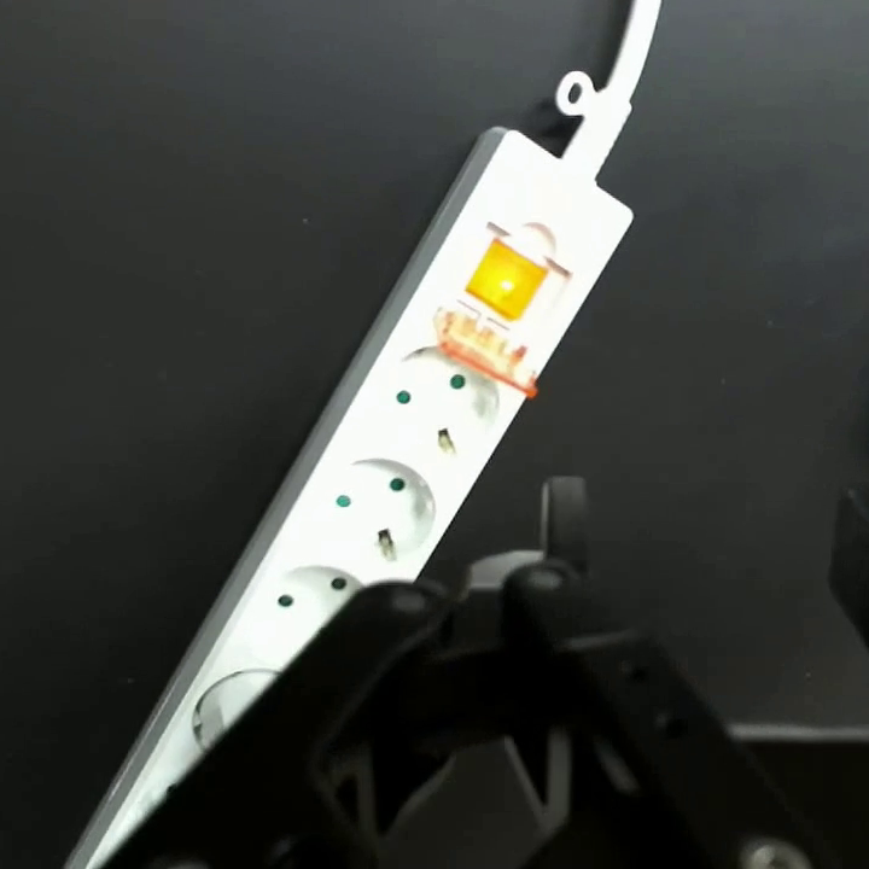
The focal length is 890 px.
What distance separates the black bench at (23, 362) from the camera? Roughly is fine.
28 cm
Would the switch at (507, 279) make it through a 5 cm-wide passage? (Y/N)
Y
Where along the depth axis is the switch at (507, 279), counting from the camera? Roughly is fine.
28 cm
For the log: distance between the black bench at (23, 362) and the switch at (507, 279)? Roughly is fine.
16 cm
